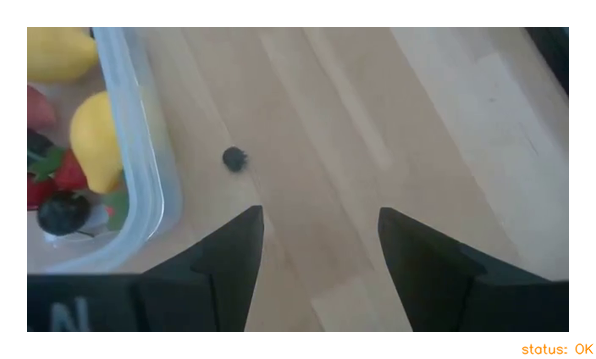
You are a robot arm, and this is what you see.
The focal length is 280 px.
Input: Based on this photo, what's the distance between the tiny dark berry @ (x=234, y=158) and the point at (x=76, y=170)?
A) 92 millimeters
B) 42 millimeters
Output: A) 92 millimeters
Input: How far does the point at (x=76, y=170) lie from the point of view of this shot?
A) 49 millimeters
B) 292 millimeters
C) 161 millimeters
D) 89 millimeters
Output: C) 161 millimeters
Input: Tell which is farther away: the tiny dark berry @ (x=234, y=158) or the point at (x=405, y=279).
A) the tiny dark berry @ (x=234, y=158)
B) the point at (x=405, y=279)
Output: A) the tiny dark berry @ (x=234, y=158)
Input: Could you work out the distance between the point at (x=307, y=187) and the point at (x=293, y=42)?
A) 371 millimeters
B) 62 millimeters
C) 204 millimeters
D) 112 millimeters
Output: D) 112 millimeters
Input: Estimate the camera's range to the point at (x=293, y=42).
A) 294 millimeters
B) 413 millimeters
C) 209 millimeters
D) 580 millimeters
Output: C) 209 millimeters
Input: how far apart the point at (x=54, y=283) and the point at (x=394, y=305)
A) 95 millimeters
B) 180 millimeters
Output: B) 180 millimeters
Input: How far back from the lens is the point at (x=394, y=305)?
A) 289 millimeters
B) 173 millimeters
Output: B) 173 millimeters
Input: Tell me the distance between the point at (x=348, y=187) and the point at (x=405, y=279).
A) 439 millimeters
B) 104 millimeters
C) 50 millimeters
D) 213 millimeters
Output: B) 104 millimeters
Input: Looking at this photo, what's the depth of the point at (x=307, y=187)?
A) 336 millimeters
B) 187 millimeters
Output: B) 187 millimeters
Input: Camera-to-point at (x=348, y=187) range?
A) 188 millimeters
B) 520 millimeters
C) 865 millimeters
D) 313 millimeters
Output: A) 188 millimeters
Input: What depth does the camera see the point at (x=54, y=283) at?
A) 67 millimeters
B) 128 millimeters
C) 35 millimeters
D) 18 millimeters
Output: C) 35 millimeters
